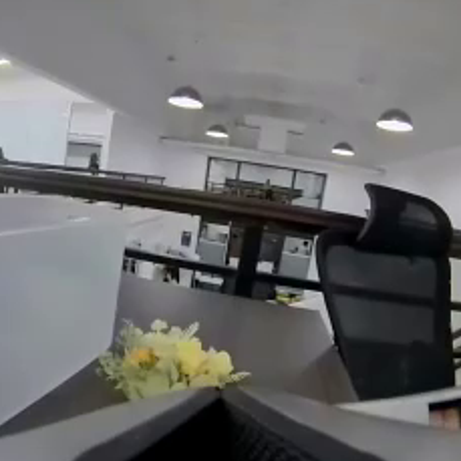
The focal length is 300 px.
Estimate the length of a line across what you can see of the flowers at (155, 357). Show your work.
Physical size ~ 16.7 cm
Edge pixels: (97, 366), (217, 349)
Size in pixels = sqrt((217 - 97)**2 + (366 - 349)**2) = 121 px
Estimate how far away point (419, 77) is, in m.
3.794
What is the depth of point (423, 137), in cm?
460.4
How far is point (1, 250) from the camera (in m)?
0.250
